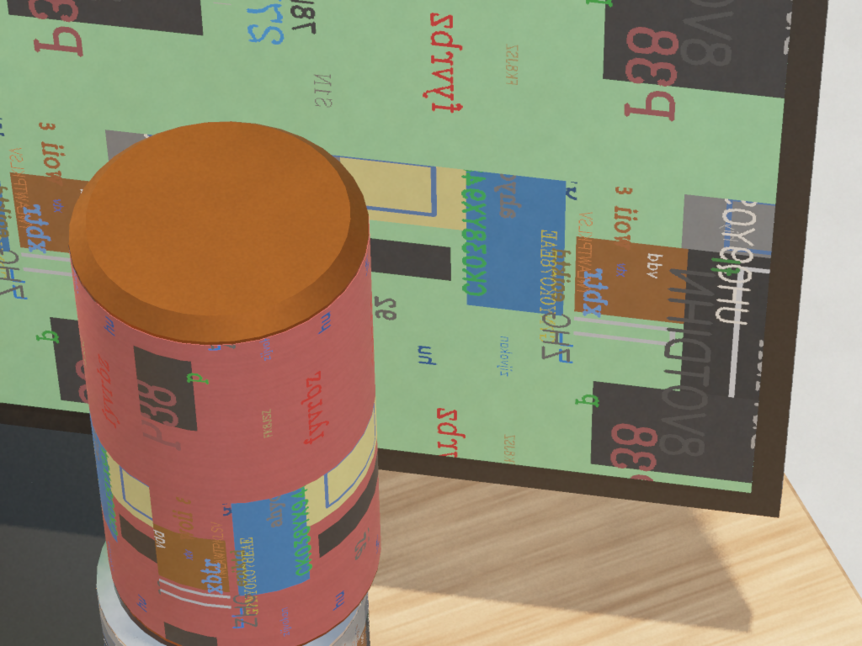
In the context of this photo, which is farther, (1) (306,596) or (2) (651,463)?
(2) (651,463)

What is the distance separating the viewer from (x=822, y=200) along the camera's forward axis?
2.48 meters

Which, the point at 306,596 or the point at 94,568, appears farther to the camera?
the point at 94,568

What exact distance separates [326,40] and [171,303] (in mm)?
210

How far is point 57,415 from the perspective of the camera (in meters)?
1.13

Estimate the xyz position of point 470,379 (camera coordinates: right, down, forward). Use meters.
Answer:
(0.012, 0.017, 1.083)

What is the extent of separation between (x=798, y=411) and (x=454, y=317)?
132.0 cm

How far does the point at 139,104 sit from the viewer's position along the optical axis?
3.343ft

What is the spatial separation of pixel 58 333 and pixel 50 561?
111 millimetres

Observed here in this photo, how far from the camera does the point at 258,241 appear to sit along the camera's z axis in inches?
31.65

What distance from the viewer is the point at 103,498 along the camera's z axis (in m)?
0.86

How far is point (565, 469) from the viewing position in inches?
43.60

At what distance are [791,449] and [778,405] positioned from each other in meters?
1.28

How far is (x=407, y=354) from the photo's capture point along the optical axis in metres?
1.08

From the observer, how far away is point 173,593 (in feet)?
2.83

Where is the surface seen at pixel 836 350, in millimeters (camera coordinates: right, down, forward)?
(262, 18, 2397)

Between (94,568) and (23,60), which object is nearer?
(23,60)
